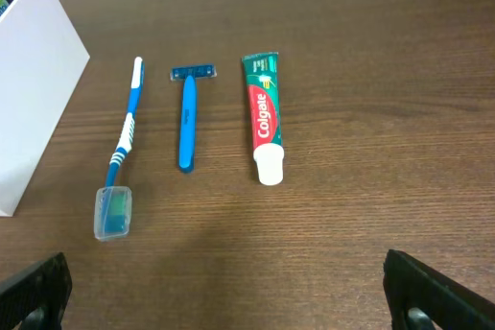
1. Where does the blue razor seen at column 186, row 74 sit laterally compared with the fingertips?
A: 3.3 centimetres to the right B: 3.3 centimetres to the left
B
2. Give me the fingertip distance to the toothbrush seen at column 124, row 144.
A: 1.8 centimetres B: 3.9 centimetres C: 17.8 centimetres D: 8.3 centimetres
C
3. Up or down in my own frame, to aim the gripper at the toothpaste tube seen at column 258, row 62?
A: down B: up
B
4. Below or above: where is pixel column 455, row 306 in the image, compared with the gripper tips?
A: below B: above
A
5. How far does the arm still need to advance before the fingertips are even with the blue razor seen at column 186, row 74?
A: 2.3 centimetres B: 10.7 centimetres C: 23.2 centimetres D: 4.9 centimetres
C
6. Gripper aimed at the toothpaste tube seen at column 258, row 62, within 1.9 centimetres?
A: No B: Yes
A
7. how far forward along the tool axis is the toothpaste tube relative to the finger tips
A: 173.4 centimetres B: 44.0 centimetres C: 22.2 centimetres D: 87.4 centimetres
C
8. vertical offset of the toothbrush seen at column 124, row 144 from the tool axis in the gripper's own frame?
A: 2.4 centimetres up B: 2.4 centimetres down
B
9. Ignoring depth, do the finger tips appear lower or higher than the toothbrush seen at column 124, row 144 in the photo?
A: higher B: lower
B
